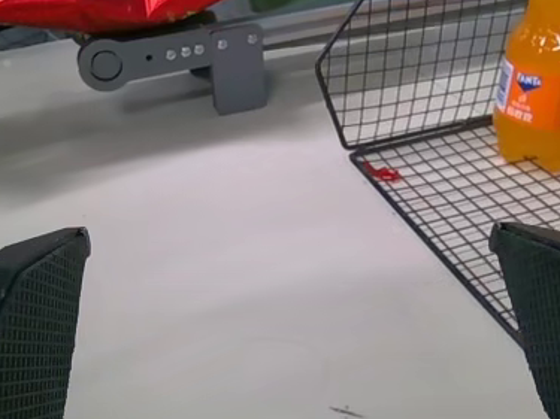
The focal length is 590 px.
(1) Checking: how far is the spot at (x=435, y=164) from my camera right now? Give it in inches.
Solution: About 16.2 in.
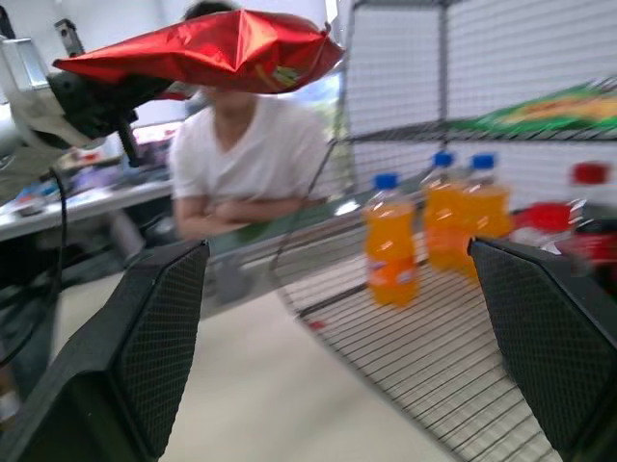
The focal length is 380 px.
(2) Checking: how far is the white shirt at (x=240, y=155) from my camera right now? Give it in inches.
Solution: About 37.7 in.
